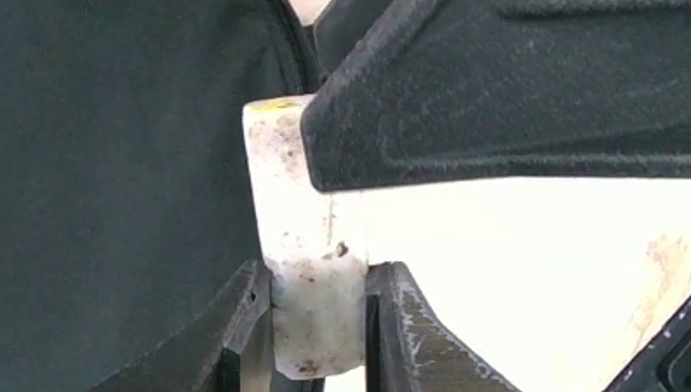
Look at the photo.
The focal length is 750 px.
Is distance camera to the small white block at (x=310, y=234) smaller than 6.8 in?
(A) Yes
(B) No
(A)
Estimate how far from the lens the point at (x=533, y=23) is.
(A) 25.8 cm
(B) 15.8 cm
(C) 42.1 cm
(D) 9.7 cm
(D)
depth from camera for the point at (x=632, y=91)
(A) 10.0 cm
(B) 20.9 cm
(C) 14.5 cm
(A)
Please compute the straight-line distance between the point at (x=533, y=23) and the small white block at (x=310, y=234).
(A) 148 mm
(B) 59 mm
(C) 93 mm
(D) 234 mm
(B)
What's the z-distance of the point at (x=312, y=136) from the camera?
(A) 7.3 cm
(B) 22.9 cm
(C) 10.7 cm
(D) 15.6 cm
(C)
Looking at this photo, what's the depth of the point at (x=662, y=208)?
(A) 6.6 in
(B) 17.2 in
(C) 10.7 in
(B)
